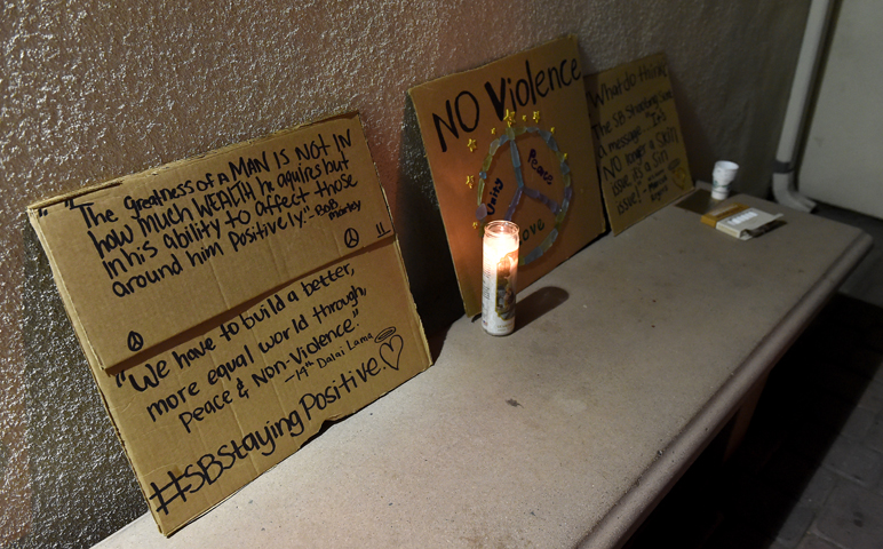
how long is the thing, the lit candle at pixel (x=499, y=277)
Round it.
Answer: That's around 0.19 m.
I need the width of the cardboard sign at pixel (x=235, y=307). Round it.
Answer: I'd say 0.49 m.
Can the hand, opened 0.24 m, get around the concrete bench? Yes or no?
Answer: no
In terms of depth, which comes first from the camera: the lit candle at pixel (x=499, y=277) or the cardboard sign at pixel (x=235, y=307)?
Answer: The cardboard sign, by the look of it.
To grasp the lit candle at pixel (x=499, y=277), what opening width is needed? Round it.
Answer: 0.06 m, roughly.
